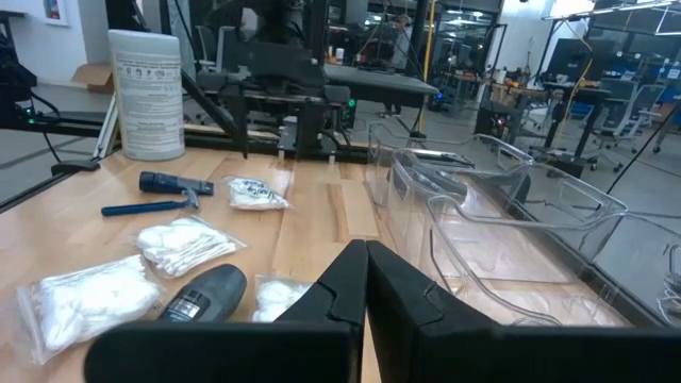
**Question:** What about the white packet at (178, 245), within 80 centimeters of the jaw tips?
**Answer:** yes

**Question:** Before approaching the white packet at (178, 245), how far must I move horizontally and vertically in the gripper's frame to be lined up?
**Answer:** left: 17.9 centimeters, down: 12.2 centimeters

